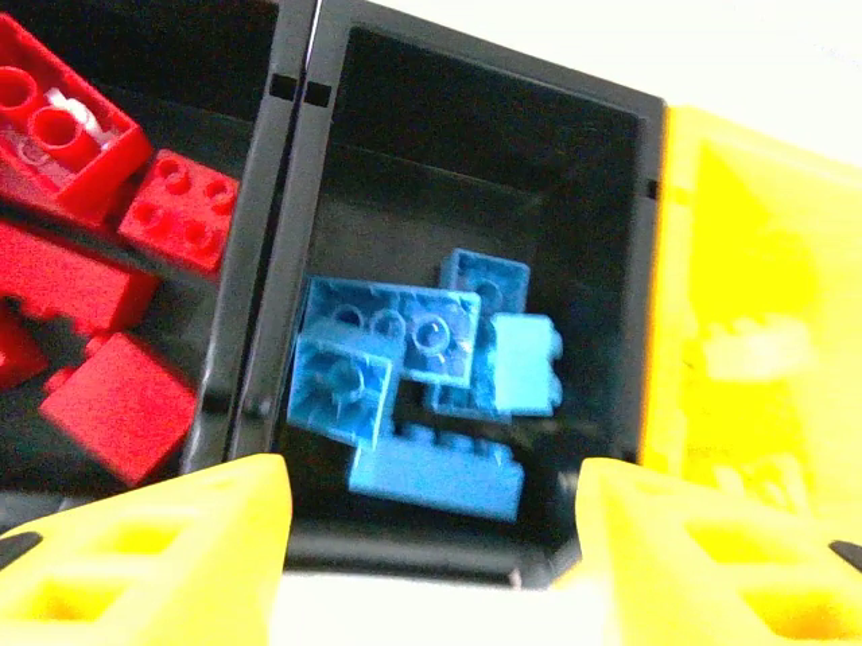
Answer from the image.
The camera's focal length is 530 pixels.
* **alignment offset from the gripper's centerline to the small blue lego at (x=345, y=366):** Left 31 millimetres and down 29 millimetres.
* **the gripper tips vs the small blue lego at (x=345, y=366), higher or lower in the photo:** Lower.
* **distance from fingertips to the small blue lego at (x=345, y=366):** 90 millimetres.
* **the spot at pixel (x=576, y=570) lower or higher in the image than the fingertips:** Lower.
